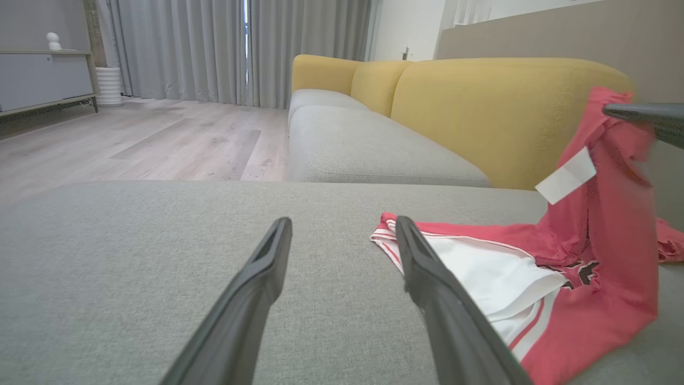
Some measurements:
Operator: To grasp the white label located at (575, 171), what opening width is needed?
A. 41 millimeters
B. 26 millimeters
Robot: B.
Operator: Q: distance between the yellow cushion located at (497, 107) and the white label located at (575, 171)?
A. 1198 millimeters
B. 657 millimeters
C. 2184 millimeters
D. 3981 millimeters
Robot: B.
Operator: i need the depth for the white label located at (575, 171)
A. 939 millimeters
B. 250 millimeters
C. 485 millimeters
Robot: B.
